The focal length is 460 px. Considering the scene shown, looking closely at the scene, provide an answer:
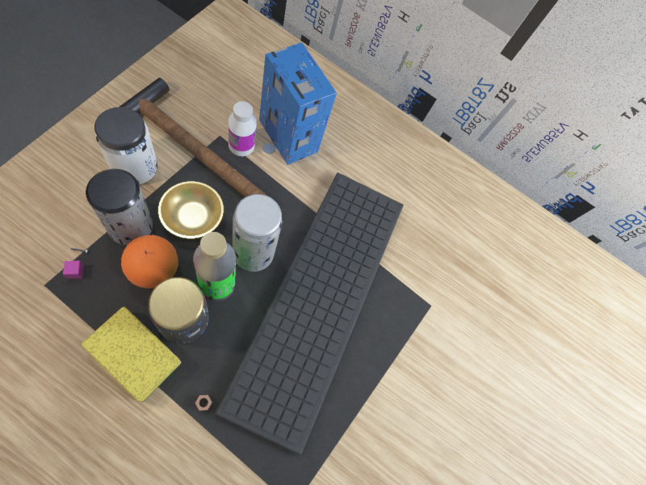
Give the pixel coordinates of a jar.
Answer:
(178,309)

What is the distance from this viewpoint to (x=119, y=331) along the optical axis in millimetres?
615

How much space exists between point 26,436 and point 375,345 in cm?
48.4

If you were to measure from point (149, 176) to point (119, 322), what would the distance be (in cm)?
23.9

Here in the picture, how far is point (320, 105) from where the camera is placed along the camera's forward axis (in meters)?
0.680

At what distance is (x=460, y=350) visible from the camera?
0.732m

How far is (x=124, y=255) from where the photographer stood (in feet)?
2.060

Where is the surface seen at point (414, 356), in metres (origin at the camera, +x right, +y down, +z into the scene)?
(0.144, 0.178, 0.714)

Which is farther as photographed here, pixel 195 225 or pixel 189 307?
pixel 195 225

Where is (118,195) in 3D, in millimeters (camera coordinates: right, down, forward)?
(-266, -61, 592)

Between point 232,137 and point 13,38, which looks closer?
point 232,137

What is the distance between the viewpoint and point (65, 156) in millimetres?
728

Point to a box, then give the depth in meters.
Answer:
(295, 102), 0.659 meters

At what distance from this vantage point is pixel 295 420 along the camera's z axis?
0.632 metres

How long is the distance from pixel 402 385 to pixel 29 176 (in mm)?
658

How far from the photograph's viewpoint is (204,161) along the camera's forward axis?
2.459 feet

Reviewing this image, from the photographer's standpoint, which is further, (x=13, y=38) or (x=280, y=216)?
(x=13, y=38)

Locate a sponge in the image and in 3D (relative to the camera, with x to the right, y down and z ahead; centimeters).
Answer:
(132,354), at (-25.5, 14.9, 60.7)

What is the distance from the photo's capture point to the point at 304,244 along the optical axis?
0.733m

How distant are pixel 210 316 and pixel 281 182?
257 mm
